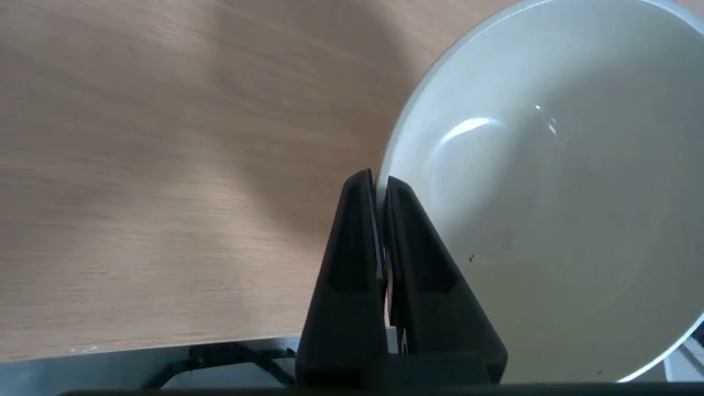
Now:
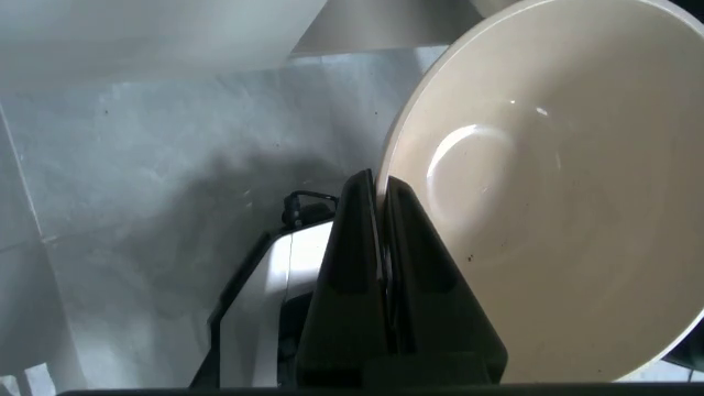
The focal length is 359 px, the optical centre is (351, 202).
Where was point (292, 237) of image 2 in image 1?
out of view
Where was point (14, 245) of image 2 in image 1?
out of view
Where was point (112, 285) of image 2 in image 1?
out of view
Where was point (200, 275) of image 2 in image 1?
out of view
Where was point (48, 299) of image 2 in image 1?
out of view
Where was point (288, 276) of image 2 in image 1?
out of view
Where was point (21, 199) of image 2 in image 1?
out of view
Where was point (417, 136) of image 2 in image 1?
moved
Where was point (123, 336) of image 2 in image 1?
out of view
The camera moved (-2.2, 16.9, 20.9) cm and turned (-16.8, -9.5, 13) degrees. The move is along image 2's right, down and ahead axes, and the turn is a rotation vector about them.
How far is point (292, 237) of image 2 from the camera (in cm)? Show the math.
Match in image 1: out of view, so can't triangulate
Estimated depth ≈ 52.8 cm
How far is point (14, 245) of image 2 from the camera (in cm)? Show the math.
Match in image 1: out of view, so can't triangulate
Estimated depth ≈ 53.8 cm
